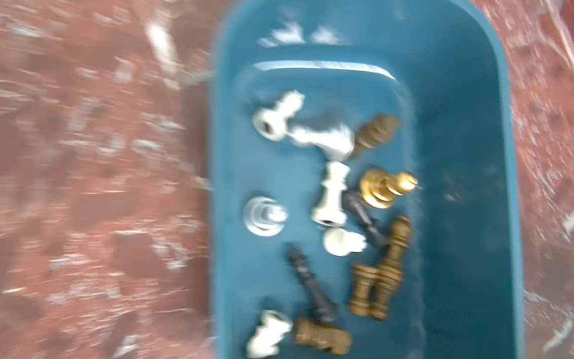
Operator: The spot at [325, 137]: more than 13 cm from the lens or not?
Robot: Yes.
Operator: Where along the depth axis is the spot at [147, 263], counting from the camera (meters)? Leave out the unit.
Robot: 0.213
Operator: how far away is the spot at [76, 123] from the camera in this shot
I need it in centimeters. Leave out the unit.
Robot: 21.2
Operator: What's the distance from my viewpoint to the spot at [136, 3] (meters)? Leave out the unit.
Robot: 0.238
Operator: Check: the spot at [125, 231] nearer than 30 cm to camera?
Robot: Yes.
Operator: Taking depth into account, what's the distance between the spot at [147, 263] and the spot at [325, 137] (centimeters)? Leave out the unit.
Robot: 14.3
